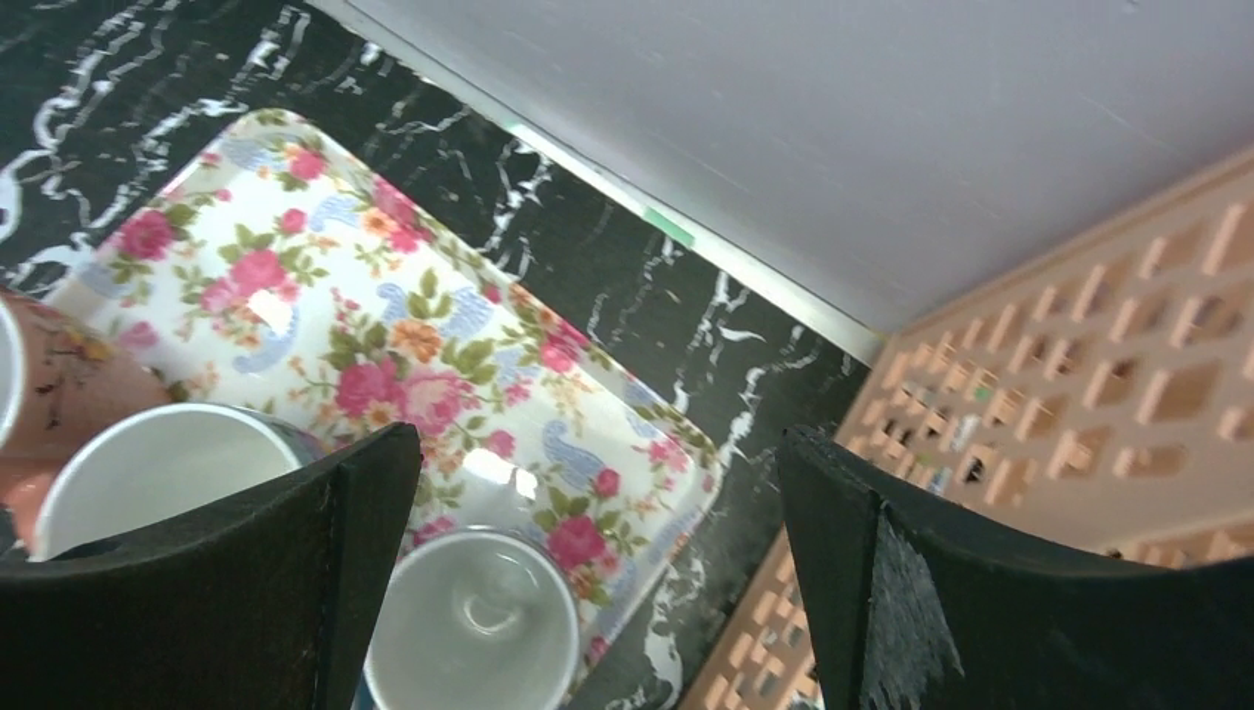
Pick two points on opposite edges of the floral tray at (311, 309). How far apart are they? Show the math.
Actual size ≈ 29.7 cm
Opposite edges: (159, 197), (663, 569)
Size in the image = √((663 − 159)² + (569 − 197)²) = 626 px
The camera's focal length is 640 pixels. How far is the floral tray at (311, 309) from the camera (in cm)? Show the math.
Distance from the camera = focal length × actual size ÷ size in the image = 640 × 29.7 ÷ 626 = 30.4 cm
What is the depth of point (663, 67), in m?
0.266
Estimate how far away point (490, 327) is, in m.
0.315
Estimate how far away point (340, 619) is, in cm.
10.8
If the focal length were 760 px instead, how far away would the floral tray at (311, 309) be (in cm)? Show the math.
Distance from the camera = focal length × actual size ÷ size in the image = 760 × 29.7 ÷ 626 = 36.1 cm
